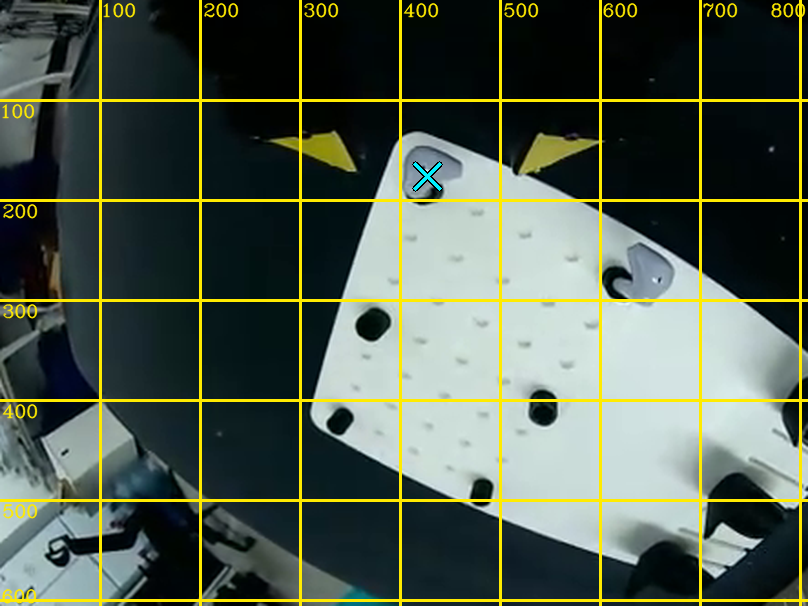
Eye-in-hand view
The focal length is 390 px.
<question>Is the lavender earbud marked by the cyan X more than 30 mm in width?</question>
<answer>no</answer>
